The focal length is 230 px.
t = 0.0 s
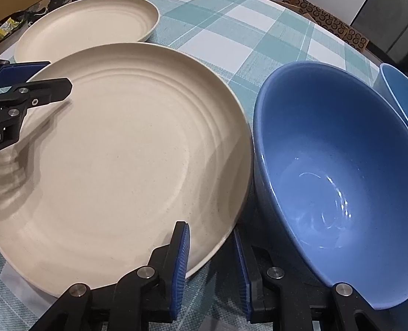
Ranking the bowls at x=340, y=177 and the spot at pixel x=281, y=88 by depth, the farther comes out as the bowls at x=340, y=177.
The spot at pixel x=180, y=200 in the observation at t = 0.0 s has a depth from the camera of 0.15 meters.
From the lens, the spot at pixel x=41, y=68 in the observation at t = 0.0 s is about 0.14 meters away.
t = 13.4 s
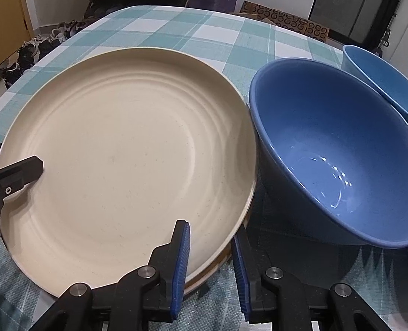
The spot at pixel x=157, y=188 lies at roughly 0.15 meters from the camera.
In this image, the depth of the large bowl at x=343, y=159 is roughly 0.20 meters.
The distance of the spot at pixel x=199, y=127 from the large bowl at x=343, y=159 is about 0.15 meters.
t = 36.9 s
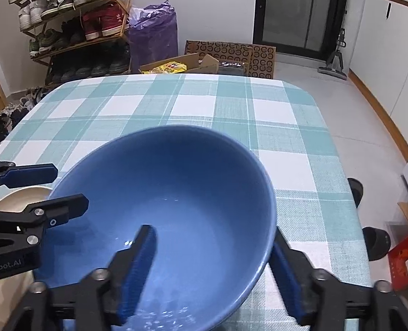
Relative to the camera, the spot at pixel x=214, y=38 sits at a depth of 1.12 meters.
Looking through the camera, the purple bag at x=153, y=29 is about 0.83 meters away.
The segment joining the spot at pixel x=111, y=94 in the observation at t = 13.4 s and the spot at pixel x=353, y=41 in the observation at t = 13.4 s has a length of 2.09 meters.
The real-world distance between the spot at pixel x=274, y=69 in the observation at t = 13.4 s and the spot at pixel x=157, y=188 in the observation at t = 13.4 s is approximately 0.12 meters.
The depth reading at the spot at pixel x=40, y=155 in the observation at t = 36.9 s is 0.34 meters.
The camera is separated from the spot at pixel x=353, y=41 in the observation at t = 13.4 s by 1.42 meters.
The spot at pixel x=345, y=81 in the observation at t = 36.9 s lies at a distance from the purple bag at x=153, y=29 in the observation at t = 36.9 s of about 1.60 meters.
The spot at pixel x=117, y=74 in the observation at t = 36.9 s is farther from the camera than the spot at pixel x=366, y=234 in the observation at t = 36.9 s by 0.41 meters.
